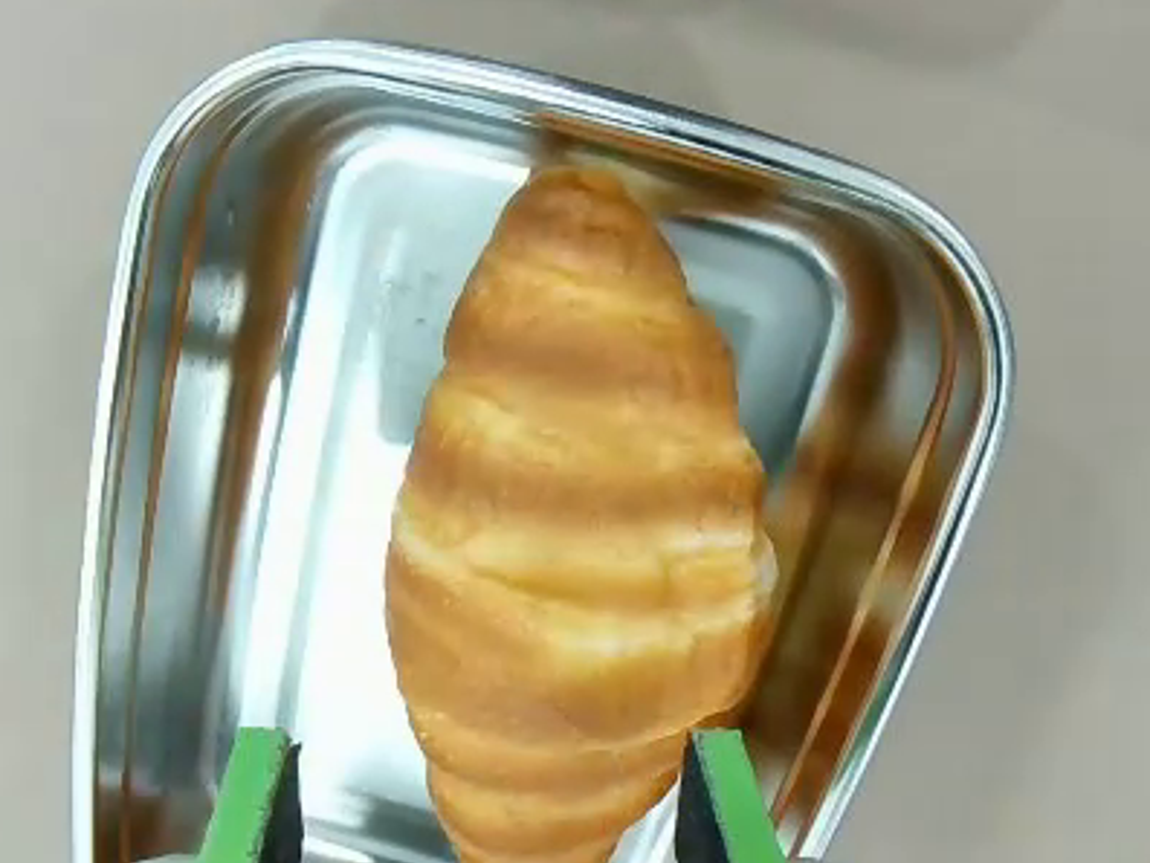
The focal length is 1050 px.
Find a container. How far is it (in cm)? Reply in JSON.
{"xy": [322, 192], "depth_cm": 18.3}
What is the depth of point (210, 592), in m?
0.201
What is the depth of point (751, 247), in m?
0.180
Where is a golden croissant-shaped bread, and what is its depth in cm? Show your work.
Location: (580, 554)
Edge pixels: (392, 540), (766, 540)
Apparent size = 766 - 392 = 374 px
Real size ≈ 6.2 cm
Depth = focal length · real size / apparent size = 1050 · 6.2 / 374 = 17.4 cm
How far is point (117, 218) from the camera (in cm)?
19.5
